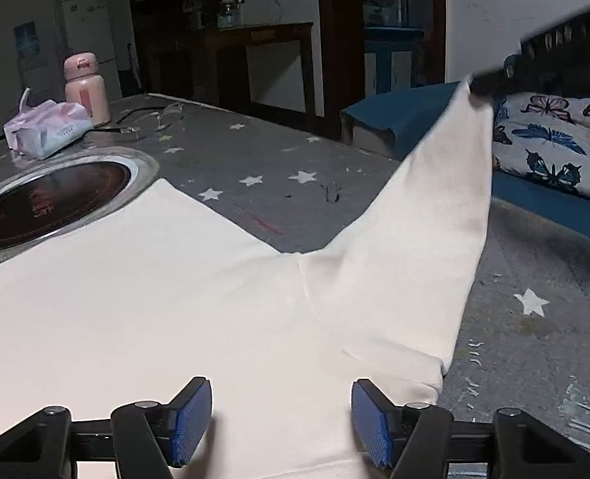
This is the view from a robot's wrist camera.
**What is the depth value of the spot at pixel (245, 453), in cm? Number only.**
15.4

**What is the depth value of the spot at pixel (84, 88), in cm? Number only.**
67.9

**What is the depth value of the spot at pixel (581, 328), in cm? Number only.**
20.9

**What is the depth value of the spot at pixel (265, 314), in cm? Number only.**
22.6

**What is the depth value of the spot at pixel (234, 14), in cm? Number only.**
256.8

